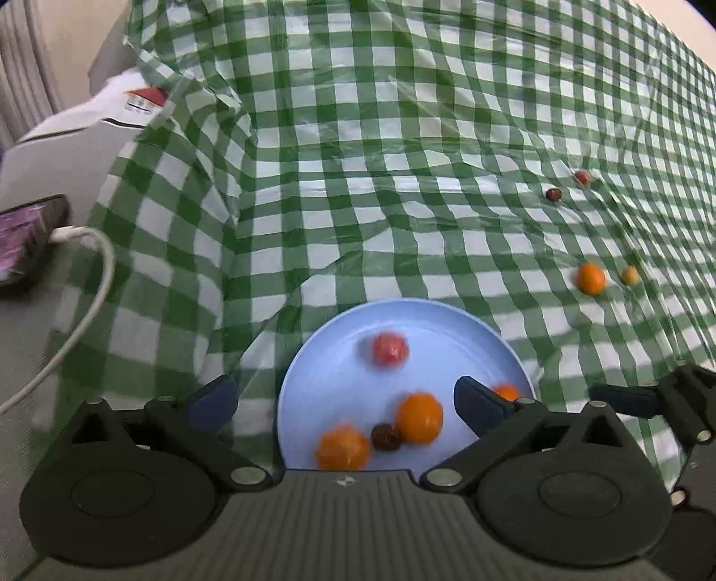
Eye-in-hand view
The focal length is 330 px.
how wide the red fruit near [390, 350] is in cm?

3.1 centimeters

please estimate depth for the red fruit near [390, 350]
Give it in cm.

26.3 centimeters

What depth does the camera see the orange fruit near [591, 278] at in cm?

31.8 centimeters

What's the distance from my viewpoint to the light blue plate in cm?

28.3 centimeters

